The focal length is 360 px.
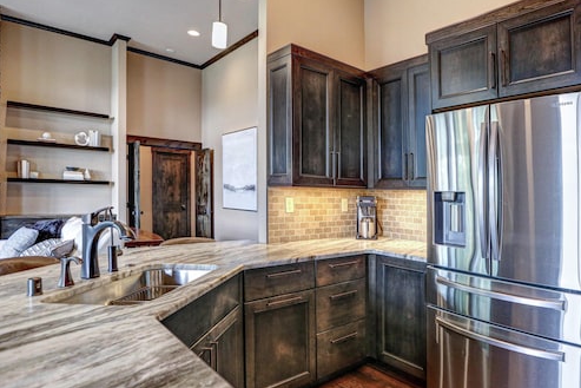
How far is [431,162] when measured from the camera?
222 cm

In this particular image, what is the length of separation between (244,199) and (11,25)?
4121mm

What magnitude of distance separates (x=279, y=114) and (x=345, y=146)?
0.66 meters

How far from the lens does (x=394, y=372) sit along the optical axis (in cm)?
267

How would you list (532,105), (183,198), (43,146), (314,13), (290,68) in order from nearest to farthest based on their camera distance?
(532,105), (290,68), (314,13), (43,146), (183,198)

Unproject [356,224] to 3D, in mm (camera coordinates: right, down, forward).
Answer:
(672, 310, 3572)

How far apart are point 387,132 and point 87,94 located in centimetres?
521

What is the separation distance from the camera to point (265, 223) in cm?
304

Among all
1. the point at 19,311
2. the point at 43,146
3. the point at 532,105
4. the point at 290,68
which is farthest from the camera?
the point at 43,146

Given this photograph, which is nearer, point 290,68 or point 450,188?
point 450,188

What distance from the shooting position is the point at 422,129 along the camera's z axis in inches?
112

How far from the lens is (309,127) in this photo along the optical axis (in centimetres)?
296

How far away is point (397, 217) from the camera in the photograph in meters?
3.39

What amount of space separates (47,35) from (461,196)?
21.2 feet

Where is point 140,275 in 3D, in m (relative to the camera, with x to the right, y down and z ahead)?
(-0.79, 0.44, 1.98)

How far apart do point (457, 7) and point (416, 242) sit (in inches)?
79.6

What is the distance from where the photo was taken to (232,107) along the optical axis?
247 inches

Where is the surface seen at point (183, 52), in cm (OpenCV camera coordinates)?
(-184, -245, 657)

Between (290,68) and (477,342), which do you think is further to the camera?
(290,68)

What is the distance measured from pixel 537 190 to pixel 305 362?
5.87 ft

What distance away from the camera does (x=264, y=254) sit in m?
2.53

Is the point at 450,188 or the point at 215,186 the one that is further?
the point at 215,186

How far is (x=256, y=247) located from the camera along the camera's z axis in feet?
9.33
